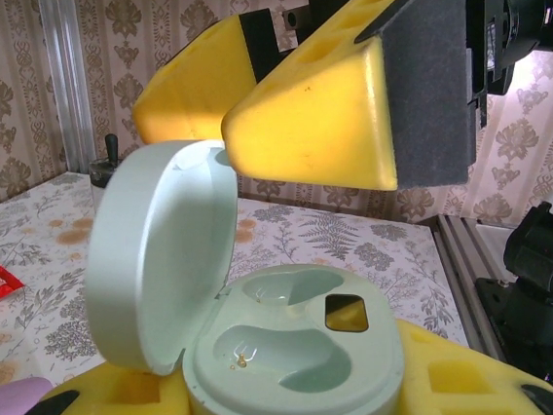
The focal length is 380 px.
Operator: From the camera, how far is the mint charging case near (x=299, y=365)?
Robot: It's about 7.2 cm away.
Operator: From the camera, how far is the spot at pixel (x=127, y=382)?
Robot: It's about 7.2 cm away.
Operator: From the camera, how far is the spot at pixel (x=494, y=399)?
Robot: It's about 6.2 cm away.
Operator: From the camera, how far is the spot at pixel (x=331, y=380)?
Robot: It's about 6.8 cm away.
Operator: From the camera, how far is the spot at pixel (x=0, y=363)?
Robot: It's about 35.3 cm away.
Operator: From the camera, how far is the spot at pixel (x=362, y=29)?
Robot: It's about 8.2 cm away.
